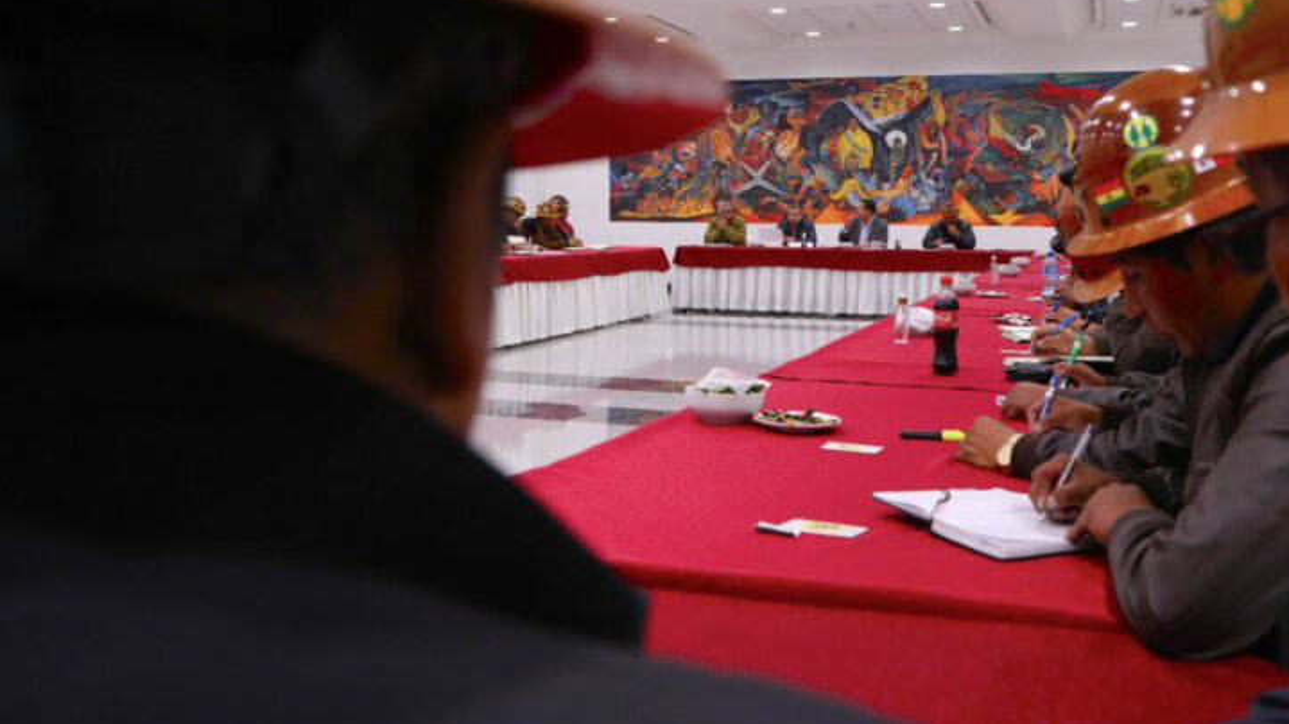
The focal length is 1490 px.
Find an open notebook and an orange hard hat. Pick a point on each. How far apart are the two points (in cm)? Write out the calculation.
Open notebook: pixel (983, 520), depth: about 193.9 cm
Orange hard hat: pixel (1148, 167), depth: about 212.5 cm
Gap in the image plane: about 53.8 cm
Depth gap = 212.5 - 193.9 = 18.6 cm
Straight-line distance = sqrt(gap in the image plane^2 + depth gap^2) = sqrt(53.8^2 + 18.6^2) = 56.9 cm
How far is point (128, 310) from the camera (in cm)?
73.0
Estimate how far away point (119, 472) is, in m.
0.72
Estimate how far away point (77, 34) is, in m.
0.72
